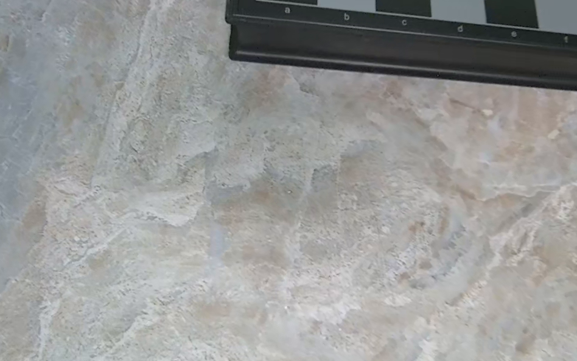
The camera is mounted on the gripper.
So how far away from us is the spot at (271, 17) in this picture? around 269 mm
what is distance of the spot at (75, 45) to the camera around 296 mm
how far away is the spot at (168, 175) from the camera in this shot around 275 mm
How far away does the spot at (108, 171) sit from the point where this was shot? around 273 mm
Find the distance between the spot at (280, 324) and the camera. around 254 mm
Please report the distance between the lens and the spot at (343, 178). around 283 mm
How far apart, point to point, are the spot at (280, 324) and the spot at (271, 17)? around 183 mm
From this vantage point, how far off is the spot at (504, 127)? around 304 mm
